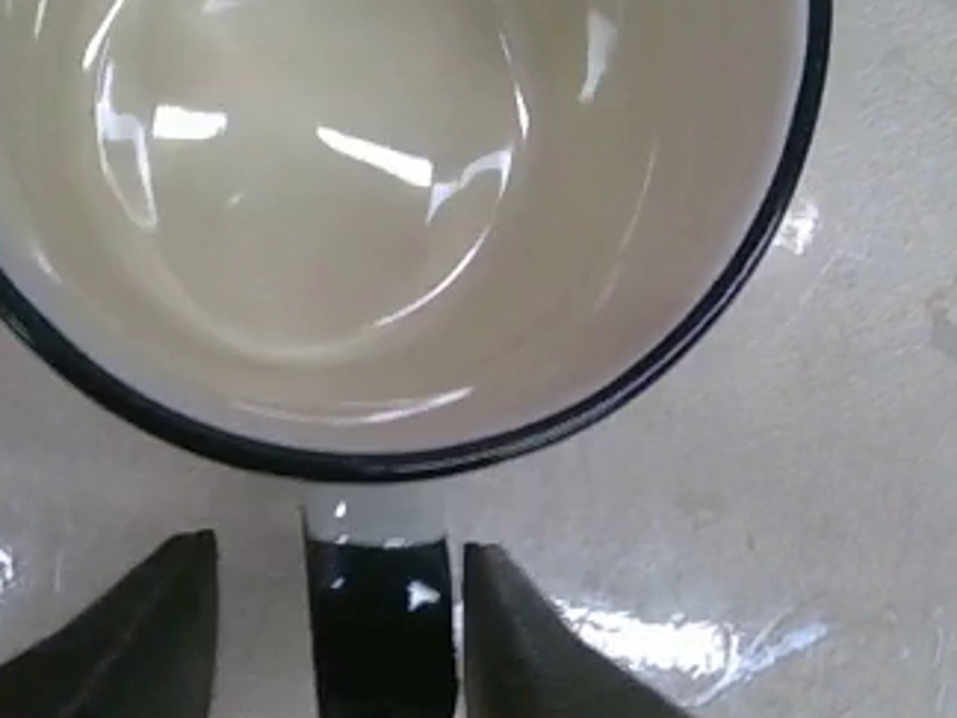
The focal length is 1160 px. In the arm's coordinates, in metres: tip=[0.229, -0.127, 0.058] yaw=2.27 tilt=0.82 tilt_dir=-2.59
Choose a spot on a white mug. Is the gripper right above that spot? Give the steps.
White mug: at (352, 28)
Where the gripper would land: (336, 575)
Gap right in the picture ≈ 0.006 m
Gap up in the picture ≈ 0.079 m
Picture right, in the arm's axes = (cos(yaw), sin(yaw)) = (cos(2.27), sin(2.27)) = (-0.644, 0.765)
Picture up, in the arm's axes = (-sin(yaw), cos(yaw)) = (-0.765, -0.644)
Move = gap right × picture right + gap up × picture up = 0.006 × (-0.644, 0.765) + 0.079 × (-0.765, -0.644) = (-0.064, -0.046) m
Target = tip + move = (0.229, -0.127) + (-0.064, -0.046) = (0.165, -0.173) m
Distance to move = √((-0.064)² + (-0.046)²) = 0.079 m
Lined up (within 0.02 m)? 0.079 ≥ 0.02, so no
